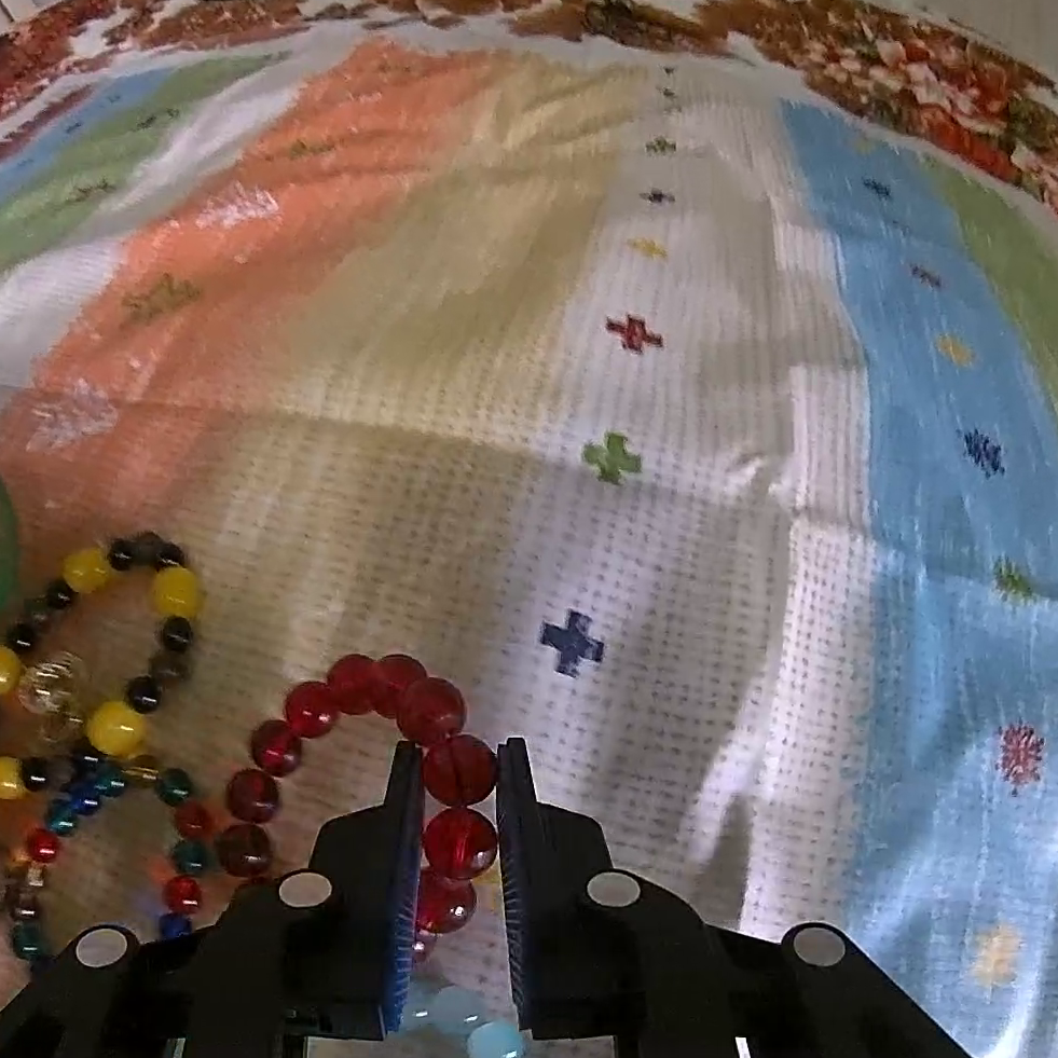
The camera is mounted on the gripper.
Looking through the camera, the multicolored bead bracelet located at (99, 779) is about 14.6 centimeters away.
